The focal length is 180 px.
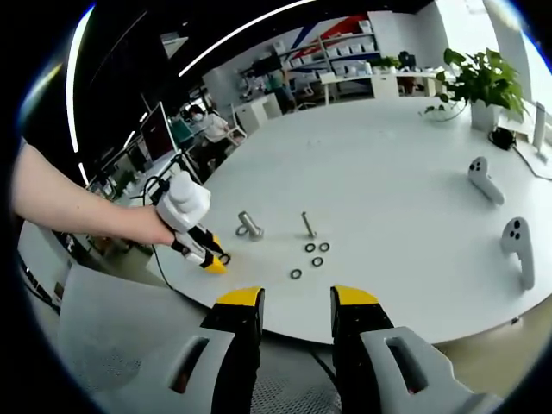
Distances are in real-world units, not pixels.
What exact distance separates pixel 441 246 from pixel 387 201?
139 millimetres

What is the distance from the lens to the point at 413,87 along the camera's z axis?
2393 mm

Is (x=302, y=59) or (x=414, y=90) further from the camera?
(x=302, y=59)

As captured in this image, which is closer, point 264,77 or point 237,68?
point 264,77

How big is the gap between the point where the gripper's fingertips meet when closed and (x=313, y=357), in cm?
14.6

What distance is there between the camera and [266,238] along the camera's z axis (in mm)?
358

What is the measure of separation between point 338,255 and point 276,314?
13.2 centimetres

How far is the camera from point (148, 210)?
0.710 feet

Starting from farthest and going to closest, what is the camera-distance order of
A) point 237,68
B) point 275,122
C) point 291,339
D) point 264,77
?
point 237,68, point 264,77, point 275,122, point 291,339

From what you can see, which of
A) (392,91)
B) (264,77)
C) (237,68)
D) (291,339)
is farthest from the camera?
(237,68)

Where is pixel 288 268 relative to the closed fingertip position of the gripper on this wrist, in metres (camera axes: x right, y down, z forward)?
(-0.014, 0.045, 0.162)

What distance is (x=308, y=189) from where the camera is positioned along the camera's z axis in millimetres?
430

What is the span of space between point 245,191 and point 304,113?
0.757m

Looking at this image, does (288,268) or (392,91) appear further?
(392,91)

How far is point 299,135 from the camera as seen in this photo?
727 millimetres

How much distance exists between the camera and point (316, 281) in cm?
25.6

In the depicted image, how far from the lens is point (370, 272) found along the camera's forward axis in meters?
0.234

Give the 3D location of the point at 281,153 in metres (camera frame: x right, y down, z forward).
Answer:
(-0.030, -0.200, 0.648)

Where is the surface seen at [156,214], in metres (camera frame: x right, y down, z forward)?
(-0.202, 0.010, 0.223)

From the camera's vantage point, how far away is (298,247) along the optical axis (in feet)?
1.034

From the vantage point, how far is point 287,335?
8.08 inches

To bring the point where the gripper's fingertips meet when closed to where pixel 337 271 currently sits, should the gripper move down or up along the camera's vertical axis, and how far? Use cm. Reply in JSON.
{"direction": "down", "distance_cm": 4.0}

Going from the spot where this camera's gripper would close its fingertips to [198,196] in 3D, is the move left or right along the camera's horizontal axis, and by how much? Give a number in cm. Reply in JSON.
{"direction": "left", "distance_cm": 13.9}

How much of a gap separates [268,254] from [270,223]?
0.079 m

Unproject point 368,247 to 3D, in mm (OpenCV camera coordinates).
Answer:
(124, 63, 264)

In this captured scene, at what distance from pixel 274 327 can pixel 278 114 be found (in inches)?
156.99

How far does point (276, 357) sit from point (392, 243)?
0.241 meters
